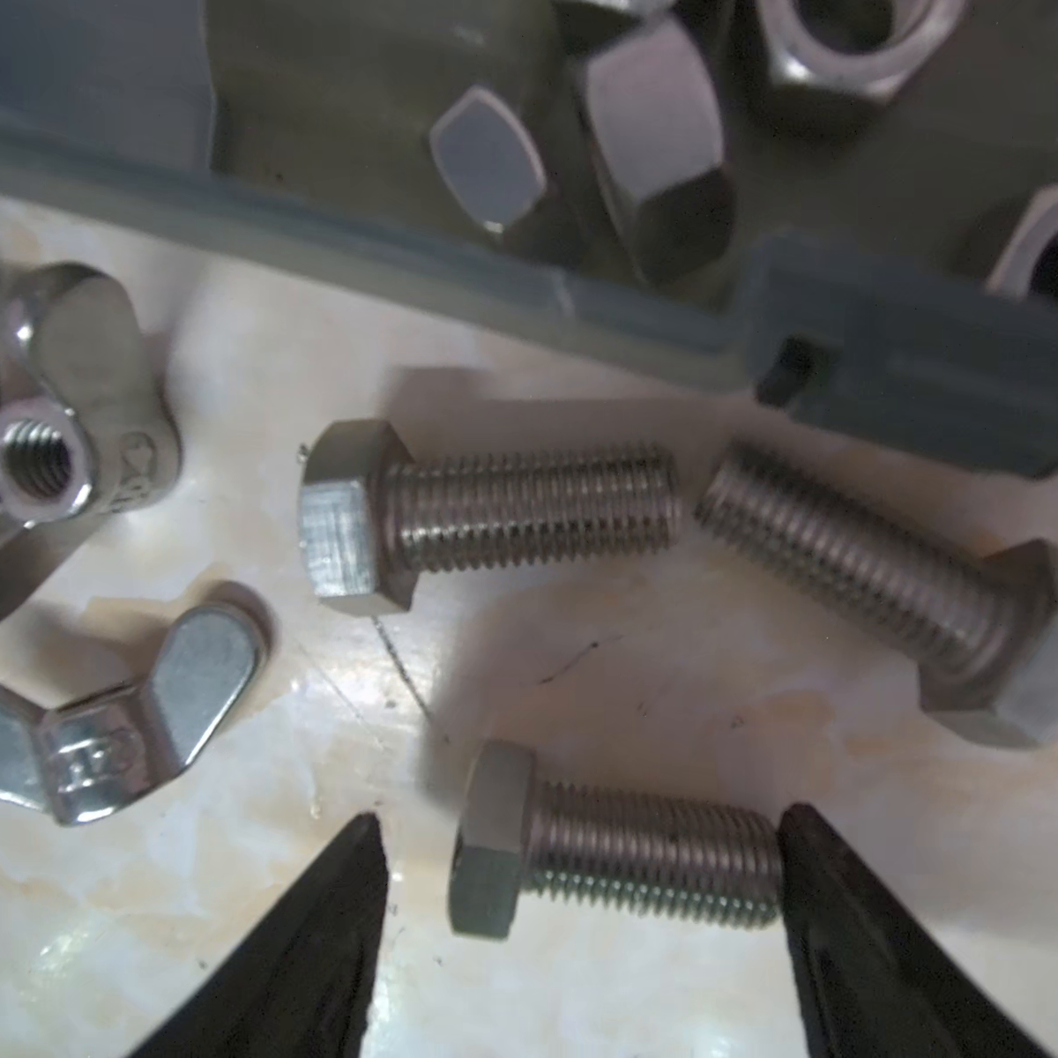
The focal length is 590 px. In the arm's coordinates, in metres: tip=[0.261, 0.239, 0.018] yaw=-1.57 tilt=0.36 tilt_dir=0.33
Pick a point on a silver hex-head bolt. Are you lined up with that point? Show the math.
Silver hex-head bolt: pixel (610, 858)
Where the gripper would land: (591, 854)
Offset right in the picture ~ 0.004 m
Offset up in the picture ~ 0.002 m
Picture right, in the arm's axes = (cos(yaw), sin(yaw)) = (cos(-1.57), sin(-1.57)) = (0.001, -1.000)
Picture up, in the arm's axes = (-sin(yaw), cos(yaw)) = (1.000, 0.001)
Move = offset right * picture right + offset up * picture up = 0.004 * (0.001, -1.000) + 0.002 * (1.000, 0.001) = (0.002, -0.004) m
New position = tip + move = (0.261, 0.239) + (0.002, -0.004) = (0.263, 0.235) m
Length of the move = sqrt(0.002**2 + (-0.004)**2) = 0.004 m
Lined up (within 0.02 m)? 0.004 < 0.02, so yes
